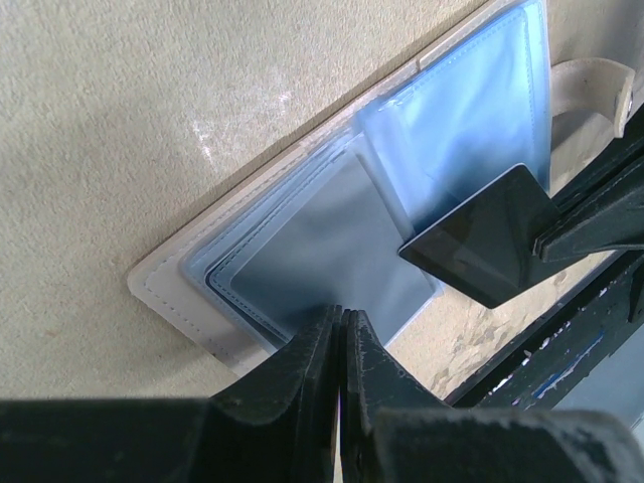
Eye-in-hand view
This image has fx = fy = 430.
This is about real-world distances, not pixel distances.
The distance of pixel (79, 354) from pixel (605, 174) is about 0.180 m.
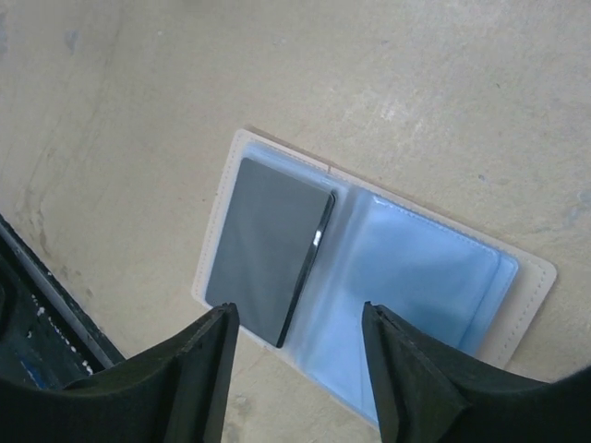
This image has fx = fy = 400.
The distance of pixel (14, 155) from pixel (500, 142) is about 0.387 m.
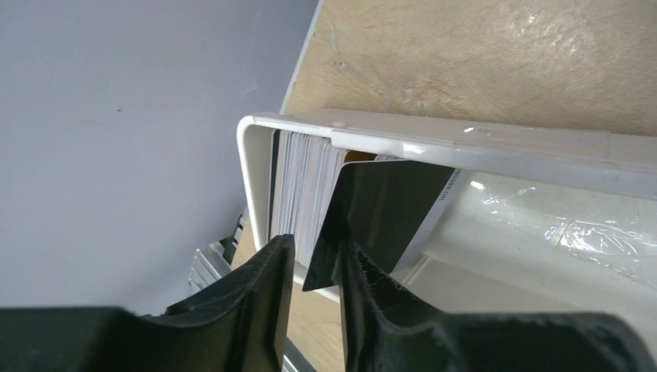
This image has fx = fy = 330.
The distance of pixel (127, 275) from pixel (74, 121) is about 0.207 m.
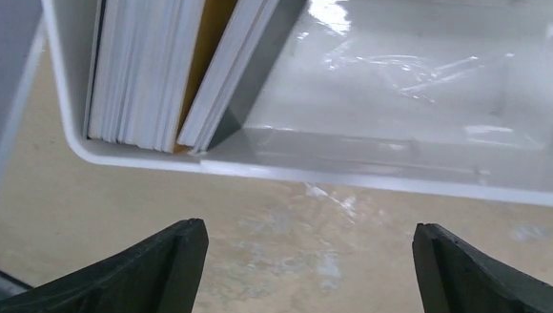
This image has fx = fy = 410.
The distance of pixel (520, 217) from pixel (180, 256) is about 0.218 m.
